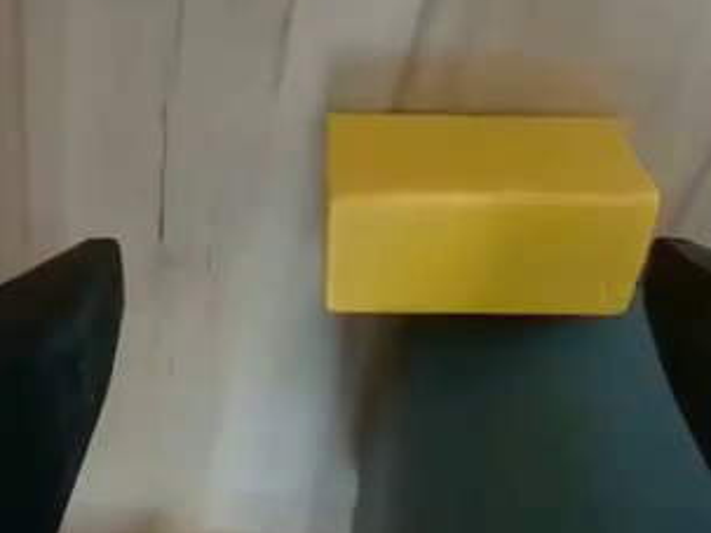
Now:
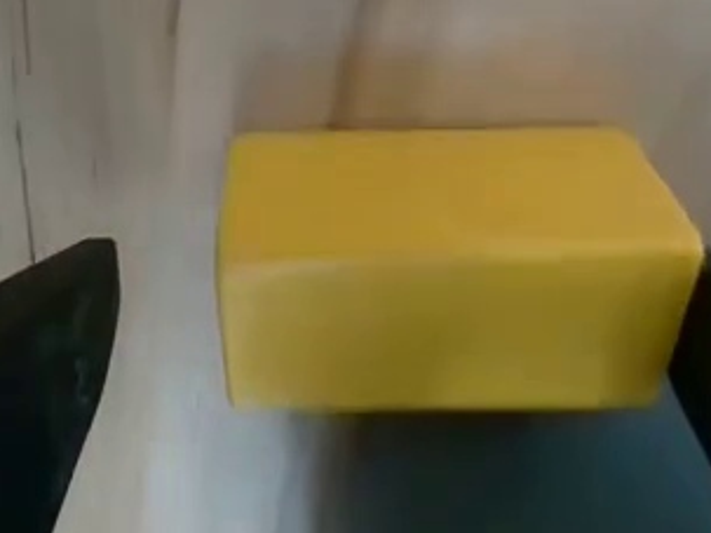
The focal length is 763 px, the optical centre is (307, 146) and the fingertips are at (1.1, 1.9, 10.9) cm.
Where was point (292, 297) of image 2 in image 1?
[371, 223]
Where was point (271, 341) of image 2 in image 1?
[360, 256]
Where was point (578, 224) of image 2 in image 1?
[572, 179]
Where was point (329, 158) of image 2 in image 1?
[396, 130]
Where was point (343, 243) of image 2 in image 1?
[413, 188]
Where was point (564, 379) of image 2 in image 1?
[558, 293]
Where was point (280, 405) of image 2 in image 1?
[361, 308]
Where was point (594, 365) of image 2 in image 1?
[581, 283]
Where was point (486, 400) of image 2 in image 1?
[506, 301]
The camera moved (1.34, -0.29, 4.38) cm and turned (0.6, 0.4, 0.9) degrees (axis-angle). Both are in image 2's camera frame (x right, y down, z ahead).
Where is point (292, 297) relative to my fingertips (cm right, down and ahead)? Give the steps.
In image 1: (371, 223)
Lens distortion: small
Without the rotation = (371, 223) rotated by (-0.6, -0.4, -0.9) degrees = (367, 230)
Parallax in x = 367 - 292 = 75 px
Pixels from centre = 367 - 307 = 60 px
Depth = (focal length * move right - pixels from centre * move ahead) / parallax = (763 * 1.34 - 60 * 4.38) / 75 = (1022.42 - 262.8) / 75 = 759.62 / 75 = 10.1 cm
Right of the camera = (x - centre x) * depth / focal length = (292 - 307) * 10.1 / 763 = -0.2 cm
Down from the camera = (y - centre y) * depth / focal length = (297 - 146) * 10.1 / 763 = 2.0 cm
Offset = (right, down, depth) - fingertips = (-0.2, 2.0, 10.1) - (1.1, 1.9, 10.9) = (-1.3, 0.1, -0.8) cm
Between the fingers? yes
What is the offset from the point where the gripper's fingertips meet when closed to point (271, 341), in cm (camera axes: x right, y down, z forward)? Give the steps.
In image 1: (360, 256)
Lens distortion: small
Without the rotation = (360, 256) rotated by (-0.6, -0.4, -0.9) degrees = (357, 263)
Parallax in x = 357 - 271 = 86 px
Pixels from centre = 357 - 307 = 50 px
Depth = (focal length * move right - pixels from centre * move ahead) / parallax = (763 * 1.34 - 50 * 4.38) / 86 = (1022.42 - 219) / 86 = 803.42 / 86 = 9.3 cm
Right of the camera = (x - centre x) * depth / focal length = (271 - 307) * 9.3 / 763 = -0.4 cm
Down from the camera = (y - centre y) * depth / focal length = (341 - 146) * 9.3 / 763 = 2.4 cm
Offset = (right, down, depth) - fingertips = (-0.4, 2.4, 9.3) - (1.1, 1.9, 10.9) = (-1.5, 0.5, -1.6) cm
Between the fingers? yes
